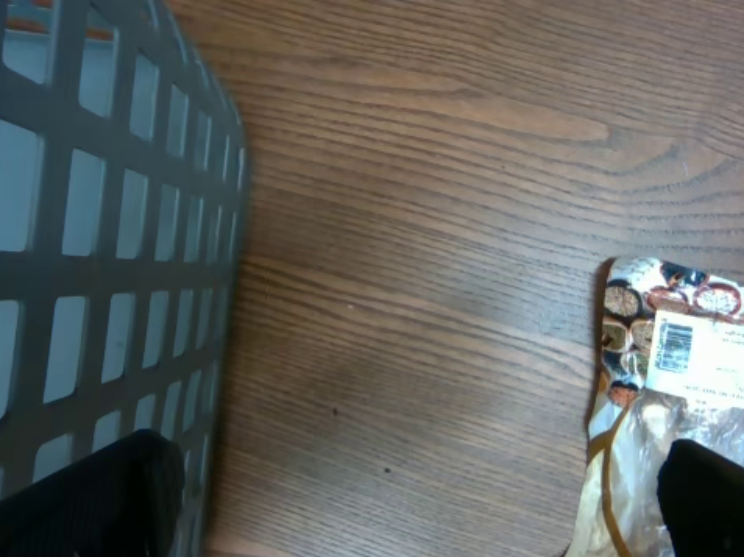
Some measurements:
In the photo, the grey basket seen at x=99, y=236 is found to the left of the gripper.
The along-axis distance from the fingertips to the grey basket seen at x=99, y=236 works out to 6.3 centimeters.
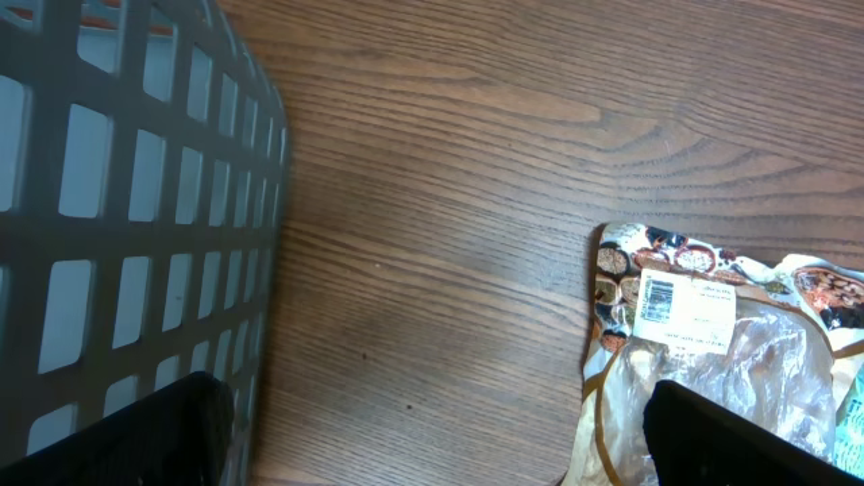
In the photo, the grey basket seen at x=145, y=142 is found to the left of the gripper.
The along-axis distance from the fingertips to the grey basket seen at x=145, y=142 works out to 6.3 centimeters.
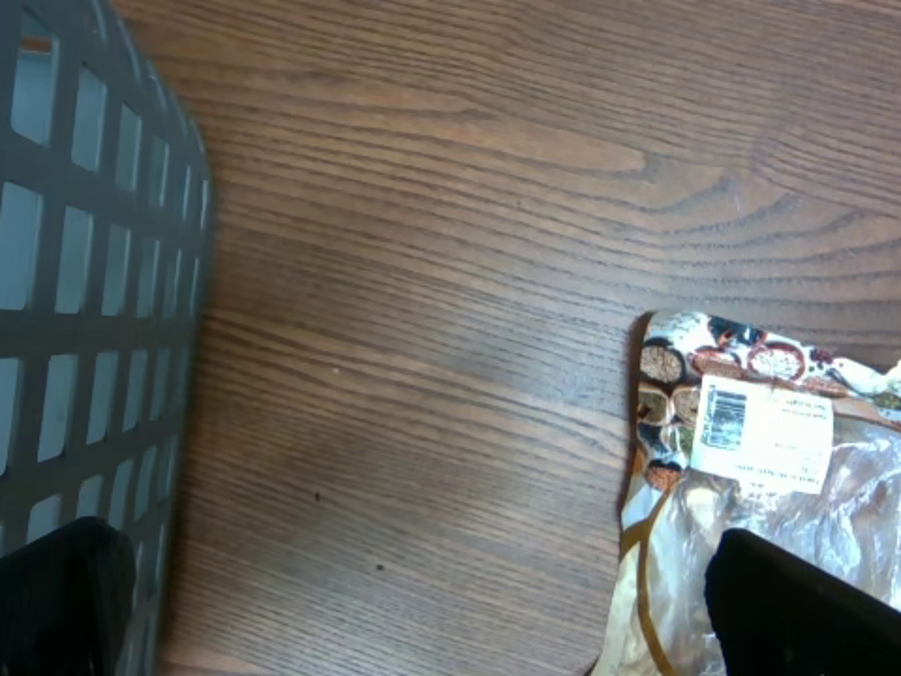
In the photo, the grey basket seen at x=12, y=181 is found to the left of the gripper.
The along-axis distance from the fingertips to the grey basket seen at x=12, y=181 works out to 6.3 centimeters.
